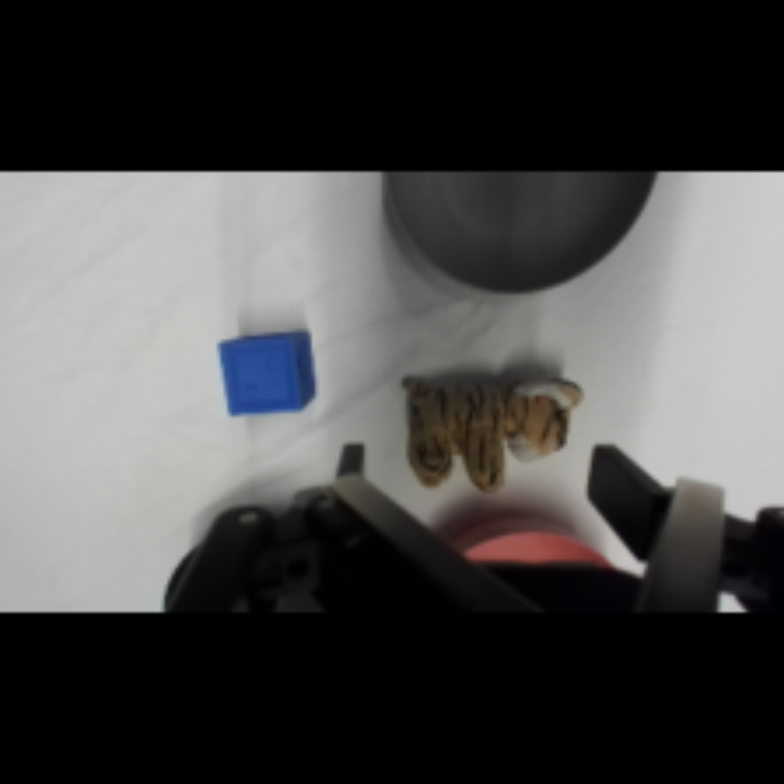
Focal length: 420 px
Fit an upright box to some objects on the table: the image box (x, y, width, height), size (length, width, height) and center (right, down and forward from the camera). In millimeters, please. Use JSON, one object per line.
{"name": "tiger plush toy", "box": [402, 378, 182, 116], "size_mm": [126, 70, 76], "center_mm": [77, 27, 327]}
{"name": "blue cube", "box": [220, 332, 95, 84], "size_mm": [61, 57, 49], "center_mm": [-93, -17, 334]}

